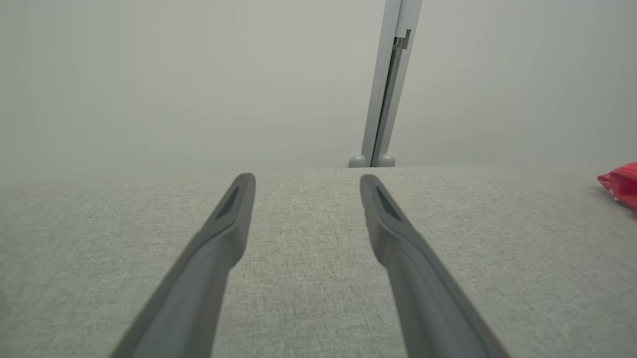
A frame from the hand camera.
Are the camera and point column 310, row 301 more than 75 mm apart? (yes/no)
Yes.
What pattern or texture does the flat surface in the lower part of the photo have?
A fine, speckled texture
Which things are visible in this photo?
The photo shows grey gripper fingers, a speckled surface, an upright metal post, a pale background and part of a red object.
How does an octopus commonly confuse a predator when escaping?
An octopus commonly releases a cloud of dark ink to confuse a predator.
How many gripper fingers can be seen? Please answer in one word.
Two
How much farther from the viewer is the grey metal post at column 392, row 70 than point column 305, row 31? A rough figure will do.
82 mm.
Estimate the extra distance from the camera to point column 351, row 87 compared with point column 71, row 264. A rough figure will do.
374 mm.
